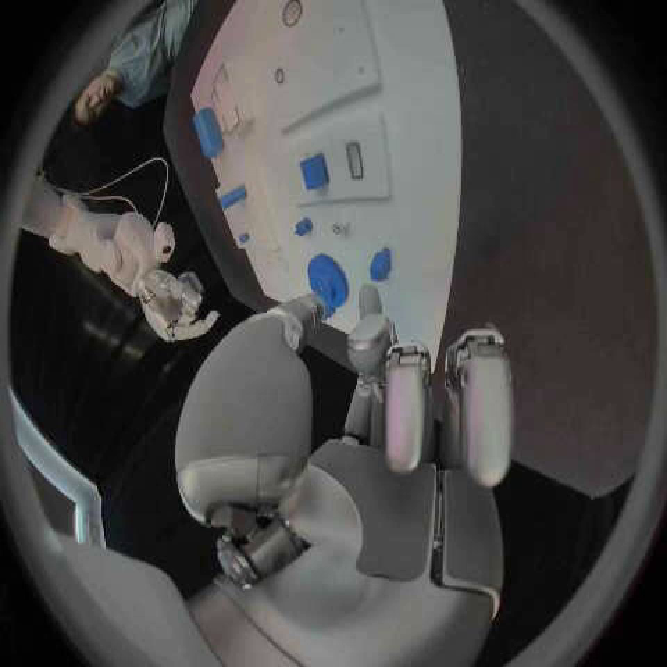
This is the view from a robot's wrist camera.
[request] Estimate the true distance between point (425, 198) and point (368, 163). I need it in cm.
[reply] 5 cm.
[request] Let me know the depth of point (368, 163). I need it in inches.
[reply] 5 in.
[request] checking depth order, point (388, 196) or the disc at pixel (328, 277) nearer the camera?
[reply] Point (388, 196).
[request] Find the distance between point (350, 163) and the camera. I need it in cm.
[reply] 13 cm.
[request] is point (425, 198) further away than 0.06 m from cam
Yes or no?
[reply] Yes.
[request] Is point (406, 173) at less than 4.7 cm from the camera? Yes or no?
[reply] No.
